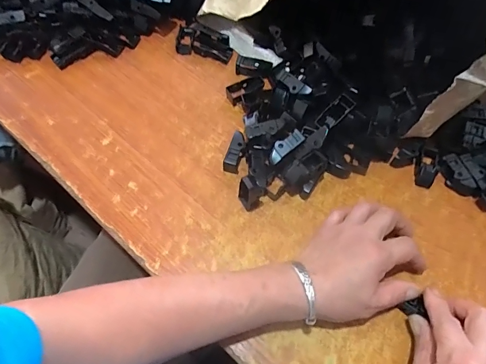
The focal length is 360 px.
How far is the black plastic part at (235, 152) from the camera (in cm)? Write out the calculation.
Edges: (242, 133), (228, 172)
Real span ≈ 5.0 cm
Span in pixels = sqrt((242 - 228)^2 + (172 - 133)^2) = 41 px
Depth = focal length * real span / span in pixels = 360 * 5.0 / 41 = 43.9 cm
